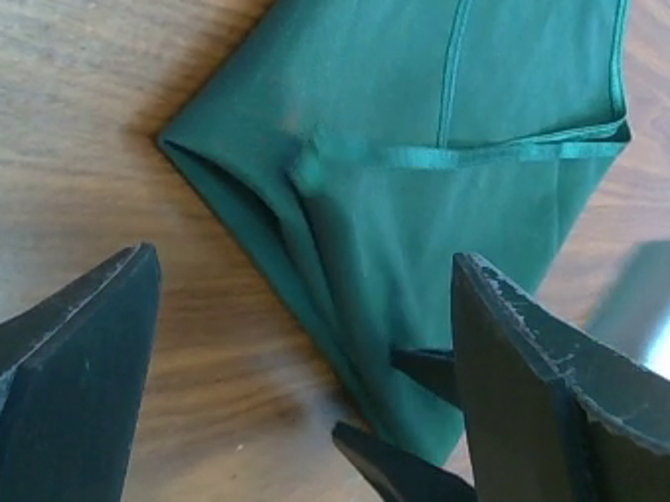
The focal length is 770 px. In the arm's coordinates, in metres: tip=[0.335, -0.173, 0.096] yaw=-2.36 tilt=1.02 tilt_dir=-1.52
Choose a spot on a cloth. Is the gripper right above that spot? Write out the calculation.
Cloth: at (421, 109)
Going straight down, the gripper lands at: (74, 198)
Gap right in the picture ~ 0.153 m
Gap up in the picture ~ 0.013 m
Picture right, in the arm's axes = (cos(yaw), sin(yaw)) = (cos(-2.36), sin(-2.36)) = (-0.710, -0.704)
Picture up, in the arm's axes = (-sin(yaw), cos(yaw)) = (0.704, -0.710)
Move = gap right * picture right + gap up * picture up = 0.153 * (-0.710, -0.704) + 0.013 * (0.704, -0.710) = (-0.099, -0.117) m
Target = tip + move = (0.335, -0.173) + (-0.099, -0.117) = (0.236, -0.290) m
Length of the move = sqrt((-0.099)**2 + (-0.117)**2) = 0.153 m
Lined up (within 0.02 m)? 0.153 >= 0.02, so no
